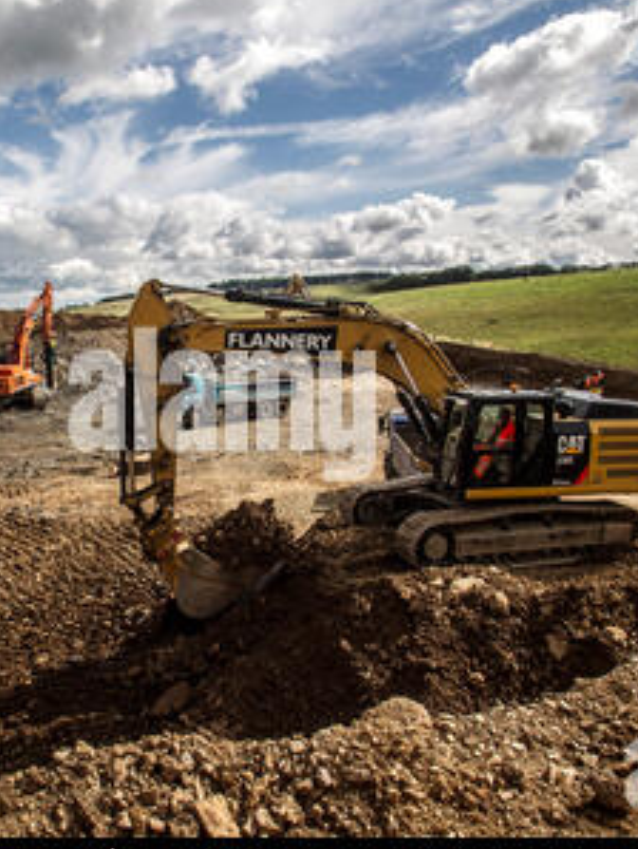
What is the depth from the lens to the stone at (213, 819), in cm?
463.7
